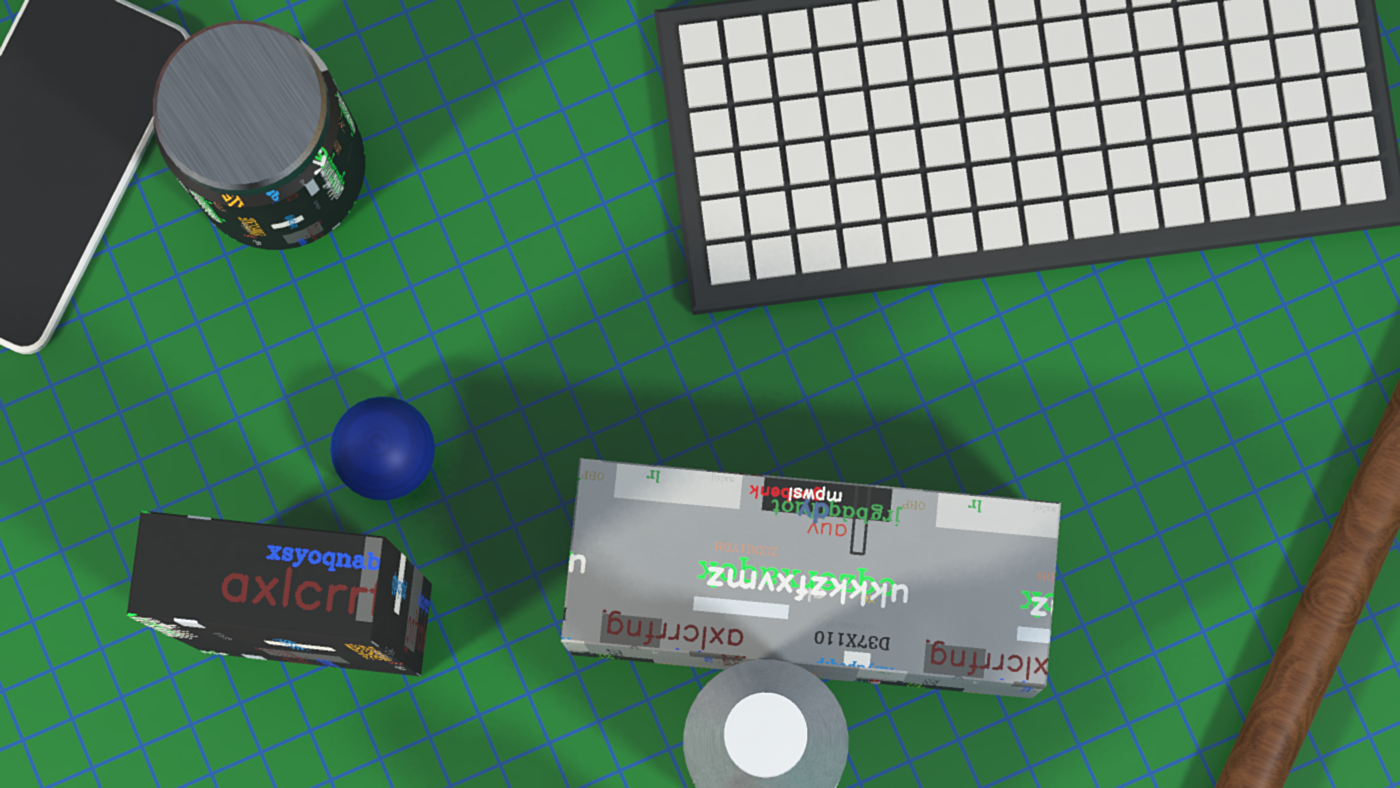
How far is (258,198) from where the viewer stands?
1366mm

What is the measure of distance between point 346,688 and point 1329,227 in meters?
0.450

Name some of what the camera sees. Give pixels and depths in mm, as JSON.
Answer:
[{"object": "ball", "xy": [382, 448], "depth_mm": 1405}, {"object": "jar", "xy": [258, 134], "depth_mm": 1352}]

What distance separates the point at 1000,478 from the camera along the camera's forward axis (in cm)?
144.2

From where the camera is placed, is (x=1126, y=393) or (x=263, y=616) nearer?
(x=263, y=616)

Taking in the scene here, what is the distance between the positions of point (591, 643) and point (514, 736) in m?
0.088

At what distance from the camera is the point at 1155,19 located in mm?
1452

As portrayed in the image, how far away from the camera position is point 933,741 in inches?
56.13

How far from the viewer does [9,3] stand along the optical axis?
4.857ft

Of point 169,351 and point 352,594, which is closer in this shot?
point 352,594

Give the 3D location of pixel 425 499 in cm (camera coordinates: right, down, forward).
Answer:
(-11.4, 4.4, 144.5)

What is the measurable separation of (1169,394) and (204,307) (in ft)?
1.332

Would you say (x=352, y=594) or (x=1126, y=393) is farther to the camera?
(x=1126, y=393)

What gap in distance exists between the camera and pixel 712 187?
144.5 centimetres

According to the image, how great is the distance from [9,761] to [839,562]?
35.7 cm

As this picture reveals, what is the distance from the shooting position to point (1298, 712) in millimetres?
1400

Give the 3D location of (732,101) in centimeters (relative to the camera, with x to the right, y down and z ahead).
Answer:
(1.4, -12.3, 145.4)

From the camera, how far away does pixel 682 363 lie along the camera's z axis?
145.1 cm
